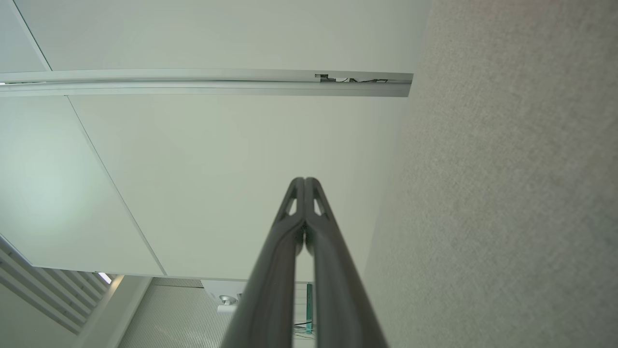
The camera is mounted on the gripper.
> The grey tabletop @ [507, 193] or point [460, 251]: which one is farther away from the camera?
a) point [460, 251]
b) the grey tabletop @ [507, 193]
a) point [460, 251]
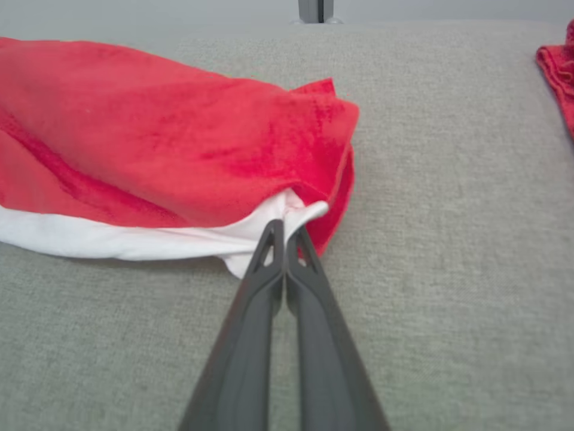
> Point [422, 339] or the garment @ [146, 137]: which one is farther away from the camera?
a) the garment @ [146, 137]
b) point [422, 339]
a) the garment @ [146, 137]
